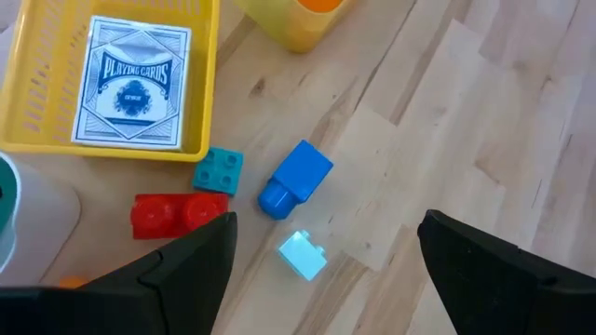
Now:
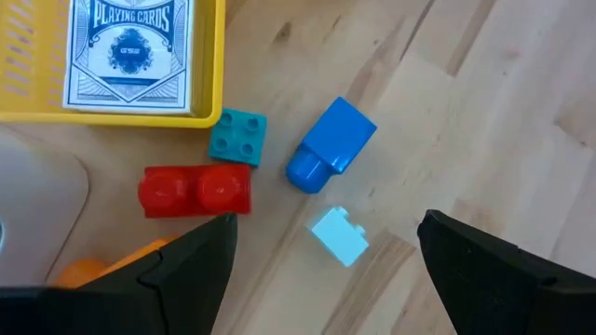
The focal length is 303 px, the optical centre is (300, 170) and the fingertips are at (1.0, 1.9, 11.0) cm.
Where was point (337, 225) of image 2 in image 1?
[300, 246]
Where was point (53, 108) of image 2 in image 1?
[61, 142]
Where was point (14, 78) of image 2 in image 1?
[29, 116]
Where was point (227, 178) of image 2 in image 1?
[209, 204]
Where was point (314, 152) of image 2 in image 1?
[282, 184]
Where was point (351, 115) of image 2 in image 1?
[313, 154]
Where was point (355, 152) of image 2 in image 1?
[315, 184]
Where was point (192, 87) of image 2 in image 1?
[183, 129]
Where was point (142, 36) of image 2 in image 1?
[143, 87]
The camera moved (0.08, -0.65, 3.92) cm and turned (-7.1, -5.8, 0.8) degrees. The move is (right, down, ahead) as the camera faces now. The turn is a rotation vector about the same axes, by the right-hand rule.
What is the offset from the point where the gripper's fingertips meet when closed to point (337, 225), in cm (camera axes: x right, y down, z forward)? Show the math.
In image 1: (300, 246)
Lens distortion: small
Corrected for the turn = (300, 246) rotated by (7.1, 5.8, -0.8) degrees = (331, 207)
Parallax in y = 207 - 225 = -18 px
Pixels from centre = 207 - 170 = 37 px
Depth = (focal length · move down - pixels from centre · move ahead) / parallax = (303 · (-0.65) - 37 · 3.92) / (-18) = (-196.95 - 145.04) / (-18) = -341.99 / (-18) = 19.0 cm
Right of the camera = (x - centre x) · depth / focal length = (337 - 300) · 19.0 / 303 = 2.3 cm
Down from the camera = (y - centre y) · depth / focal length = (225 - 170) · 19.0 / 303 = 3.4 cm
Offset = (right, down, depth) - fingertips = (2.3, 3.4, 19.0) - (1.0, 1.9, 11.0) = (1.3, 1.5, 8.0) cm
Between the fingers? no
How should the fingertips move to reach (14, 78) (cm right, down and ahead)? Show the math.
In image 1: (29, 116)
Lens distortion: small
Corrected for the turn = (29, 116) rotated by (7.1, 5.8, -0.8) degrees = (72, 86)
Parallax in x = 72 - 14 = 58 px
Pixels from centre = 72 - 300 = -228 px
Depth = (focal length · move right - pixels from centre · move ahead) / parallax = (303 · 0.08 - (-228) · 3.92) / 58 = (24.24 - (-893.76)) / 58 = 918 / 58 = 15.8 cm
Right of the camera ≈ -15.1 cm
Down from the camera ≈ -4.8 cm
Offset = (right, down, depth) - fingertips = (-15.1, -4.8, 15.8) - (1.0, 1.9, 11.0) = (-16.1, -6.7, 4.8) cm
Between the fingers? no
